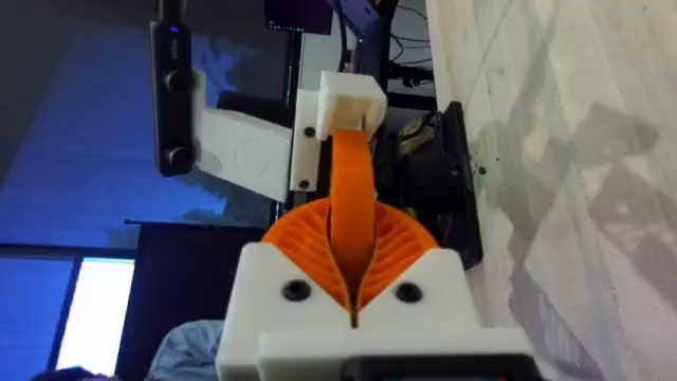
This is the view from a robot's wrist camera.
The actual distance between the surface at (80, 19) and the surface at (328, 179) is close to 290.7 cm.
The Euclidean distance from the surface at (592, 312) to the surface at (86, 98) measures 273.0 cm.
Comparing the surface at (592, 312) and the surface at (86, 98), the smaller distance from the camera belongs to the surface at (592, 312).
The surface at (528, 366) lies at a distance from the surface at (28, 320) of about 249.6 cm.
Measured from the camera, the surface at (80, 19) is 244.2 cm away.
